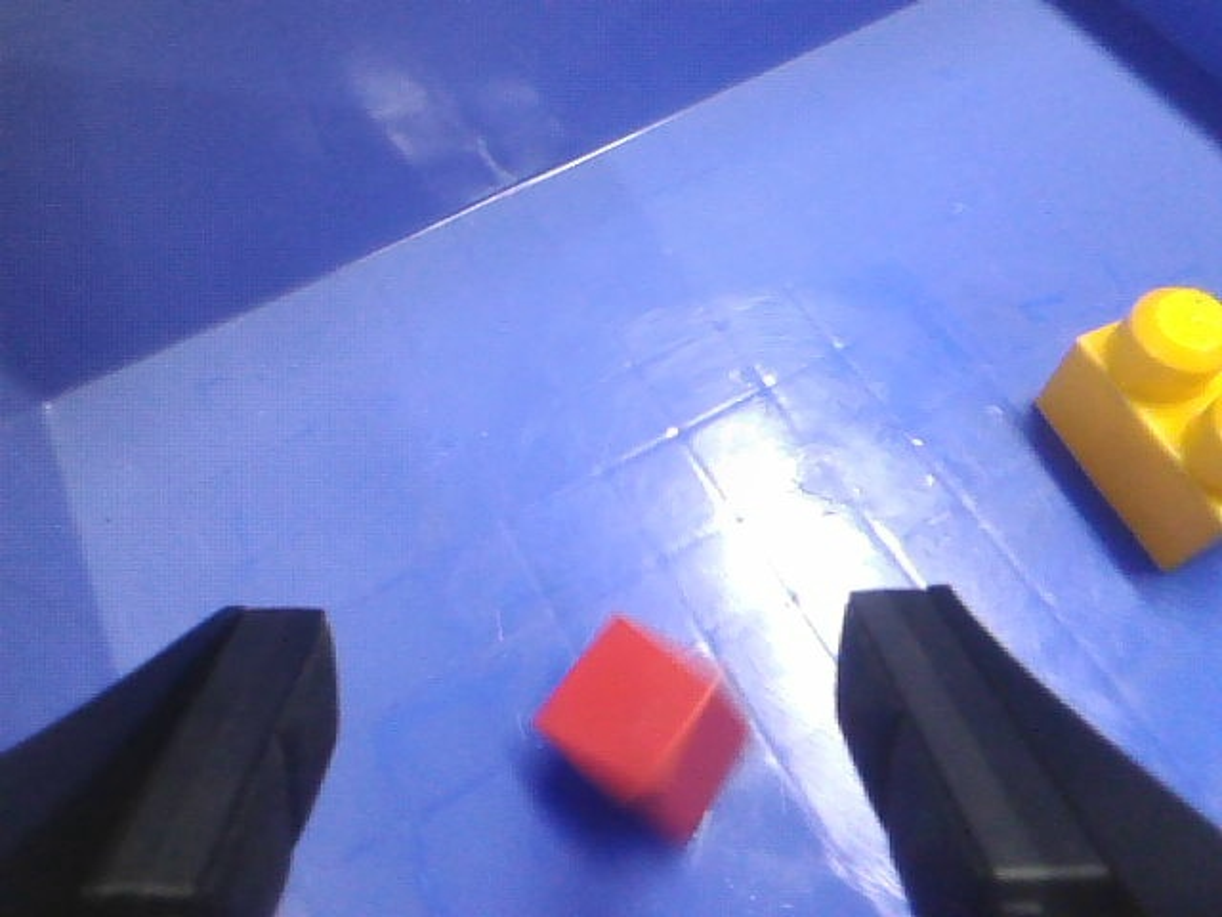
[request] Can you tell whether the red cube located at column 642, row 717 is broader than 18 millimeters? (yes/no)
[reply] Yes
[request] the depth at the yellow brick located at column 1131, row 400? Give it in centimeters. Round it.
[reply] 26
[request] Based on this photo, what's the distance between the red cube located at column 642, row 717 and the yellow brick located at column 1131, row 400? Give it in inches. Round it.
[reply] 6
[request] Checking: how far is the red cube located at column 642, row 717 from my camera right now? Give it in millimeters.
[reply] 220
